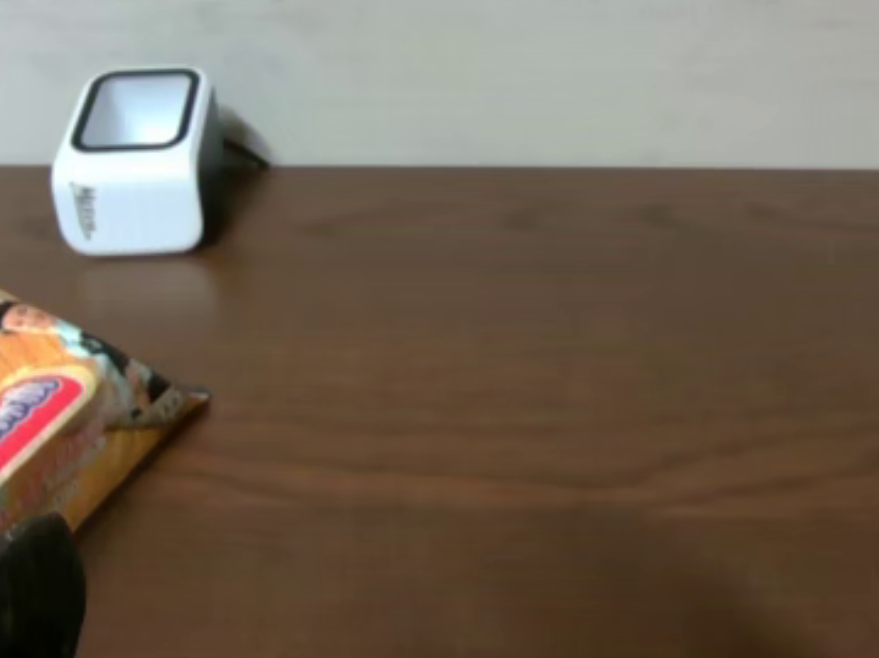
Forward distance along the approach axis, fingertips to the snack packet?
16.9 centimetres
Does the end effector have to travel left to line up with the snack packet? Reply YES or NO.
YES
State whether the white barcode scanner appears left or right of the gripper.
left
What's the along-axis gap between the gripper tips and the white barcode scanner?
37.9 centimetres
